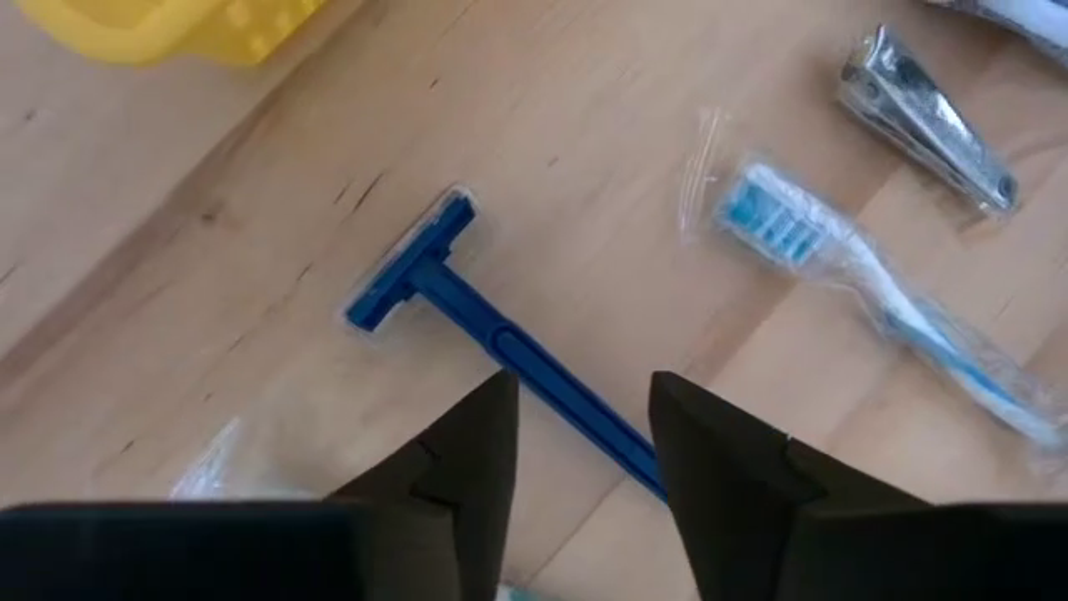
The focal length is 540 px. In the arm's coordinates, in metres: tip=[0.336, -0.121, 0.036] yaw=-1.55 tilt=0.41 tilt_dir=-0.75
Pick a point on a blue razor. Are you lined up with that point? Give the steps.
Blue razor: pixel (499, 341)
Spot straight below the gripper: (545, 374)
Gap right in the image ≈ -0.013 m
Gap up in the image ≈ 0.009 m
Image right, in the arm's axes = (cos(yaw), sin(yaw)) = (cos(-1.55), sin(-1.55)) = (0.021, -1.000)
Image up, in the arm's axes = (-sin(yaw), cos(yaw)) = (1.000, 0.021)
Move = gap right × image right + gap up × image up = -0.013 × (0.021, -1.000) + 0.009 × (1.000, 0.021) = (0.009, 0.013) m
Target = tip + move = (0.336, -0.121) + (0.009, 0.013) = (0.345, -0.108) m
Distance to move = √(0.009² + 0.013²) = 0.016 m
Lined up (within 0.02 m)? 0.016 < 0.02, so yes
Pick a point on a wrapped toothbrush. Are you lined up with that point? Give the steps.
Wrapped toothbrush: pixel (868, 286)
Spot straight below the gripper: (545, 374)
Gap right in the image ≈ 0.105 m
Gap up in the image ≈ 0.022 m
Image right, in the arm's axes = (cos(yaw), sin(yaw)) = (cos(-1.55), sin(-1.55)) = (0.021, -1.000)
Image up, in the arm's axes = (-sin(yaw), cos(yaw)) = (1.000, 0.021)
Move = gap right × image right + gap up × image up = 0.105 × (0.021, -1.000) + 0.022 × (1.000, 0.021) = (0.024, -0.105) m
Target = tip + move = (0.336, -0.121) + (0.024, -0.105) = (0.360, -0.226) m
Distance to move = √(0.024² + (-0.105)²) = 0.108 m
Lined up (within 0.02 m)? 0.108 ≥ 0.02, so no
